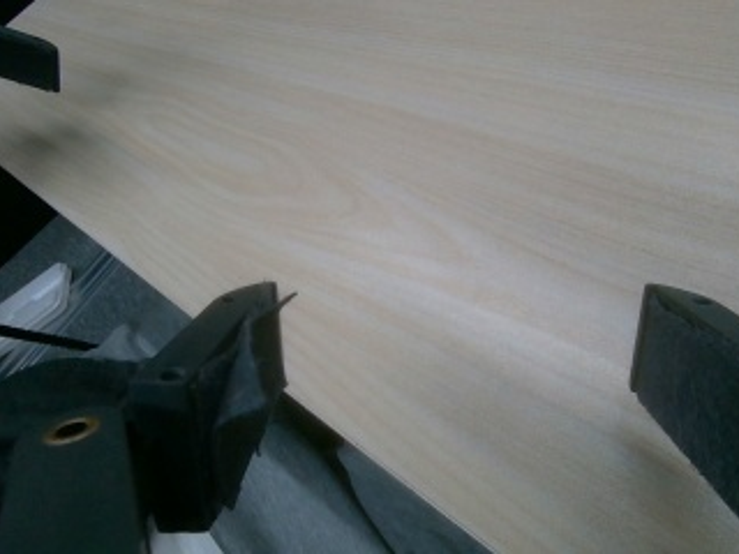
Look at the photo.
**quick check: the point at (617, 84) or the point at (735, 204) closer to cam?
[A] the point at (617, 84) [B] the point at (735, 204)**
B

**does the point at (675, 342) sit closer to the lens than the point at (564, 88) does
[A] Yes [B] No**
A

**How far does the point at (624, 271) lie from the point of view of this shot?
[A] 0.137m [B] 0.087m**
A

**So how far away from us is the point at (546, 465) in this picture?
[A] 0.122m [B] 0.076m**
A

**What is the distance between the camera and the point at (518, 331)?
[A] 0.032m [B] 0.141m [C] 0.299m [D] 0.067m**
B

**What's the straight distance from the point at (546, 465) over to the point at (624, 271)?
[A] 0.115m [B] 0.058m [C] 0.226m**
B

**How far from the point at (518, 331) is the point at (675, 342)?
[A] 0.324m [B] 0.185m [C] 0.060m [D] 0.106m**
C

